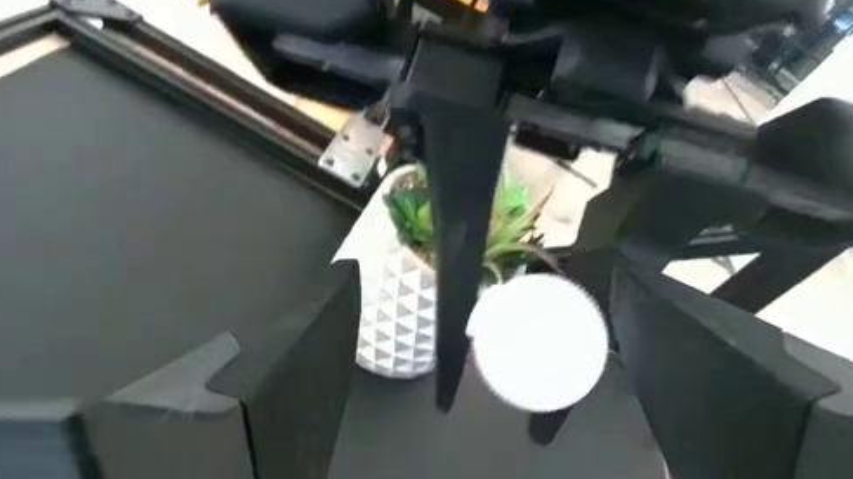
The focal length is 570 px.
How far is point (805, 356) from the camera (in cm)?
6.7
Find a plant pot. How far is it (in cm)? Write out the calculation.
Location: (395, 351)
Endpoints: (375, 192), (405, 377)
Apparent size = √((405 − 375)² + (377 − 192)²) = 187 px
True size ≈ 14.9 cm
Depth = focal length × true size ÷ apparent size = 570 × 14.9 ÷ 187 = 45.4 cm
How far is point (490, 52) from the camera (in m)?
0.132
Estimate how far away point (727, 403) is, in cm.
7.0
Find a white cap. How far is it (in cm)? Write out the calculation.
Location: (539, 321)
Endpoints: (523, 275), (557, 410)
Apparent size = √((557 − 523)² + (410 − 275)²) = 139 px
True size ≈ 2.6 cm
Depth = focal length × true size ÷ apparent size = 570 × 2.6 ÷ 139 = 10.7 cm
